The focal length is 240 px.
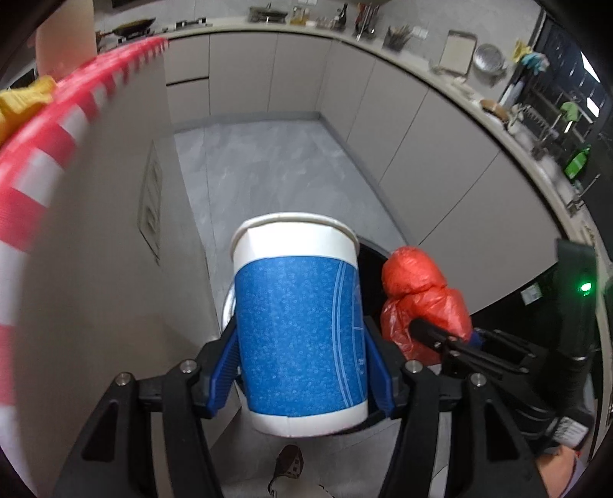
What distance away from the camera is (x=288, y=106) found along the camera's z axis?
5.062 ft

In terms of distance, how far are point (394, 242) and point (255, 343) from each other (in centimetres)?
125.5

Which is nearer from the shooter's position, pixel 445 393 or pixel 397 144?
pixel 445 393

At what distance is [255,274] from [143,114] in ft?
1.090

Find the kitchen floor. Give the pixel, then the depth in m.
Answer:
(268, 169), 1.323 m

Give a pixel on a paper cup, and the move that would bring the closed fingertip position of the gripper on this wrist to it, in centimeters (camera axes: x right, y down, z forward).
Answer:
[299, 330], offset (0.0, -0.9, -4.6)

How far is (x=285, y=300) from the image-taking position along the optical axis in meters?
0.089

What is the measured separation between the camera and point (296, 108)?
1.582 metres

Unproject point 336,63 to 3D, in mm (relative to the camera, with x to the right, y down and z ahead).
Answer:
(259, -1384, 1189)

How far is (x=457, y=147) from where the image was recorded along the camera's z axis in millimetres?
720

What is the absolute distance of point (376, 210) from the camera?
1305mm

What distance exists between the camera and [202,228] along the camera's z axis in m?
1.053

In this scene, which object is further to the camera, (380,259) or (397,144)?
(397,144)

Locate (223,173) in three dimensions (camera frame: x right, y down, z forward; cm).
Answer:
(-43.9, -51.1, 125.3)

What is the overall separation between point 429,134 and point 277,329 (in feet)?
3.706

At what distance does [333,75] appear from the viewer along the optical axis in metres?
1.279

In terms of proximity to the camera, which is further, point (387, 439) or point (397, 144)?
point (397, 144)

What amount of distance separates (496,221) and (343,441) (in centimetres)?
102.6

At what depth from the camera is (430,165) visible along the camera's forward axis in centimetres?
89.7
